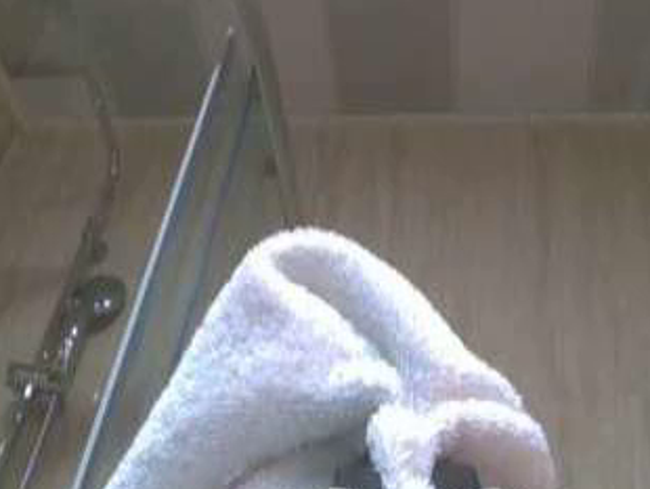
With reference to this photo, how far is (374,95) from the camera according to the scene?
5.347ft

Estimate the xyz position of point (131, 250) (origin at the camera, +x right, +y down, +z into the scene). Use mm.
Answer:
(-438, 9, 1577)

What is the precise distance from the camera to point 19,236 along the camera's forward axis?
166.2 cm

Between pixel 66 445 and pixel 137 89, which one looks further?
pixel 137 89

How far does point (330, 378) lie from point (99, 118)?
1571 millimetres

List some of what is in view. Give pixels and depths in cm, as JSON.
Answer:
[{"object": "cloth", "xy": [300, 439], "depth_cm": 23.5}]

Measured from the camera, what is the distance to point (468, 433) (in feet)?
0.733

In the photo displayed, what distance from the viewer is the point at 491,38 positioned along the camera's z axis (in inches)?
58.79

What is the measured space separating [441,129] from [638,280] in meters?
0.531

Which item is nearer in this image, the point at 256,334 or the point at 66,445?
the point at 256,334

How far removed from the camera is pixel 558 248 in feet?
4.597

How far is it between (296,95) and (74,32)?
0.504 meters

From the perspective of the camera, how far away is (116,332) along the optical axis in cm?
145.7

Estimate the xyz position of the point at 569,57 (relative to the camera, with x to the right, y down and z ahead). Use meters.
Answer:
(0.544, -0.313, 1.486)

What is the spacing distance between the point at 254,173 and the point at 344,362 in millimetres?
1020

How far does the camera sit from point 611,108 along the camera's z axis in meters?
1.540

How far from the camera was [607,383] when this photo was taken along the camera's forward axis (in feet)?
4.036

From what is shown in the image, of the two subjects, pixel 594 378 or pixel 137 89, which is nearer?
pixel 594 378
